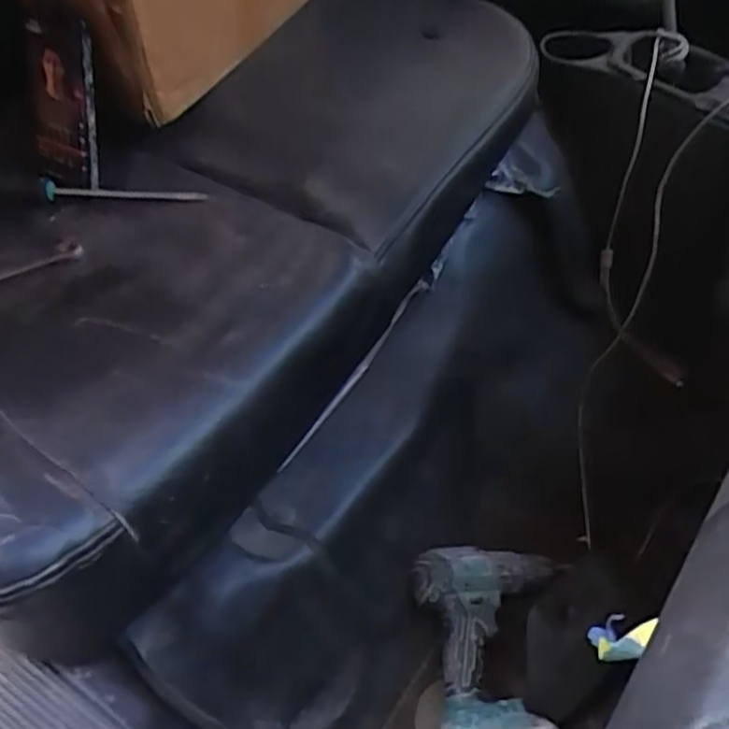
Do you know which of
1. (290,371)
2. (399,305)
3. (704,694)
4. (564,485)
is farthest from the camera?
(564,485)

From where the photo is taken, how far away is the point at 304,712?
25.98 inches

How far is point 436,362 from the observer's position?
70.7cm

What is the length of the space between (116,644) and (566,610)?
445 millimetres

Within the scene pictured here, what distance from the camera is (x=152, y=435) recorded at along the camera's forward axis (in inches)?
19.34

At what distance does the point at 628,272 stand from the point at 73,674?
28.43 inches

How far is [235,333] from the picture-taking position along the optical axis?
562 millimetres

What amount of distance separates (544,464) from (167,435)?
449mm

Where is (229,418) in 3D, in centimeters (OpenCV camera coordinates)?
(-9.9, 3.9, 52.3)

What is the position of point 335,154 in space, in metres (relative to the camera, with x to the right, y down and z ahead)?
(-0.030, -0.213, 0.723)

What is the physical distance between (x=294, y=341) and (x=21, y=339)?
0.224m

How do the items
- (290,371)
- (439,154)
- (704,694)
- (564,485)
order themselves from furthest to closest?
(564,485), (439,154), (290,371), (704,694)

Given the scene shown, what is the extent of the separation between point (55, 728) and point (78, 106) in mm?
537

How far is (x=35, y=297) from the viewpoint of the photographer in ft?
1.982

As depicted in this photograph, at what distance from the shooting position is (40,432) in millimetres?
498

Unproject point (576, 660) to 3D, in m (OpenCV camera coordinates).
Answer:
(0.216, 0.302, 0.727)

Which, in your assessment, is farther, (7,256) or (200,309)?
(7,256)

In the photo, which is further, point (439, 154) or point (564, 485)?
point (564, 485)

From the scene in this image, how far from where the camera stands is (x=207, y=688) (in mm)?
576

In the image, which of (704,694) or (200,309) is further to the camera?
(200,309)

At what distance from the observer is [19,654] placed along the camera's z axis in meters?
0.555

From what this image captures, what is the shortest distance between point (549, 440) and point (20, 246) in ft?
1.846

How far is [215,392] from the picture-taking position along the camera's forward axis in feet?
1.729
